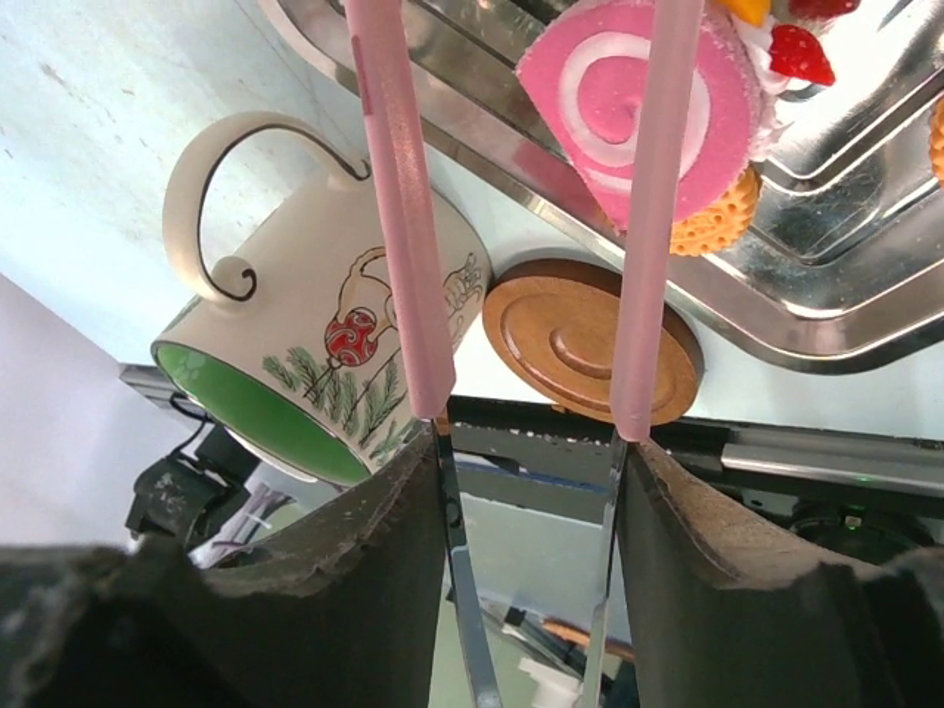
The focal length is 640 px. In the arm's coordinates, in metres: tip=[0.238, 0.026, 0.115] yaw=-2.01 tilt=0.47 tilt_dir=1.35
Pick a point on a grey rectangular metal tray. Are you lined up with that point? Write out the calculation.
Grey rectangular metal tray: pixel (869, 269)
Where the gripper would land: (682, 152)
Offset right in the picture ≈ 0.069 m
Offset up in the picture ≈ -0.025 m
Picture right, in the arm's axes = (cos(yaw), sin(yaw)) = (cos(-2.01), sin(-2.01)) = (-0.425, -0.905)
Picture up, in the arm's axes = (-sin(yaw), cos(yaw)) = (0.905, -0.425)
Move = offset right × picture right + offset up × picture up = 0.069 × (-0.425, -0.905) + (-0.025) × (0.905, -0.425) = (-0.052, -0.052) m
New position = tip + move = (0.238, 0.026) + (-0.052, -0.052) = (0.186, -0.026) m
Distance to move = √((-0.052)² + (-0.052)²) = 0.074 m
Lined up (within 0.02 m)? 0.074 ≥ 0.02, so no
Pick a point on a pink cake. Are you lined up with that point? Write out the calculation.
Pink cake: pixel (581, 67)
Where the gripper would land: (682, 152)
Offset right in the picture ≈ -0.020 m
Offset up in the picture ≈ 0.047 m
Picture right, in the arm's axes = (cos(yaw), sin(yaw)) = (cos(-2.01), sin(-2.01)) = (-0.425, -0.905)
Picture up, in the arm's axes = (-sin(yaw), cos(yaw)) = (0.905, -0.425)
Move = offset right × picture right + offset up × picture up = -0.020 × (-0.425, -0.905) + 0.047 × (0.905, -0.425) = (0.051, -0.002) m
New position = tip + move = (0.238, 0.026) + (0.051, -0.002) = (0.289, 0.024) m
Distance to move = √(0.051² + (-0.002)²) = 0.051 m
Lined up (within 0.02 m)? 0.051 ≥ 0.02, so no
